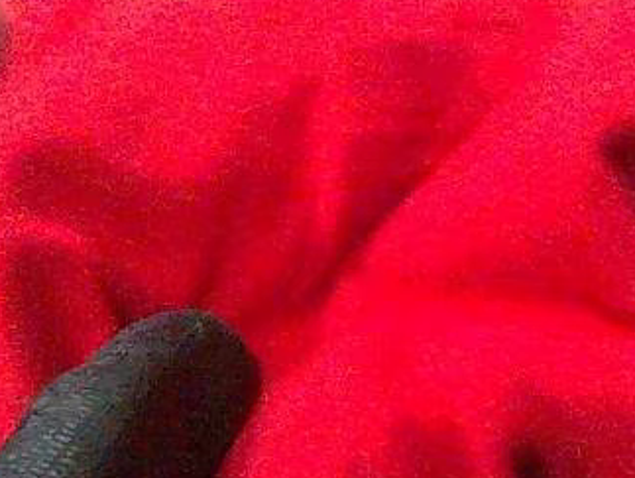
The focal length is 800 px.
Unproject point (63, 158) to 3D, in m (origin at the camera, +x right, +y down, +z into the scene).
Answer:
(-0.031, -0.010, 0.103)

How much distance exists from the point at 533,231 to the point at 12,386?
0.058 metres

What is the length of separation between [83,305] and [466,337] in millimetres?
46

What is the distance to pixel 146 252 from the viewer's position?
0.105 m

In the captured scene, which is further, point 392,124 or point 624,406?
point 392,124

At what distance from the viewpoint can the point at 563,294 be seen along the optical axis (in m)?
0.080

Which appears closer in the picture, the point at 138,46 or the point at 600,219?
the point at 600,219

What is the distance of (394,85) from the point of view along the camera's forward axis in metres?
0.110

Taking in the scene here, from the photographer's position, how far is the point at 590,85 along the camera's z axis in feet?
0.277

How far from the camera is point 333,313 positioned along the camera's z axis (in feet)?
0.334

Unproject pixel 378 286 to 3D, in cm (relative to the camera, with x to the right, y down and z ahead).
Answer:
(0.7, 0.6, 9.6)

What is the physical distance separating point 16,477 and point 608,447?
0.050m

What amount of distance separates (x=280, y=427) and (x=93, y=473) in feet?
0.065

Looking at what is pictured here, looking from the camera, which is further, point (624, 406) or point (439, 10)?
point (439, 10)

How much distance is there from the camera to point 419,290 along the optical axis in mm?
89

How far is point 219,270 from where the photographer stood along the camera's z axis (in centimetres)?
10.8

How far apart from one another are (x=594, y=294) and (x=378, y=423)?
0.026 m

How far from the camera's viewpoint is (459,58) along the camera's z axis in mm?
109

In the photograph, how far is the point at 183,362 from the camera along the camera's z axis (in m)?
0.081

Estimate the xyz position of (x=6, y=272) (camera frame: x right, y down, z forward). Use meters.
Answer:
(-0.035, 0.004, 0.094)
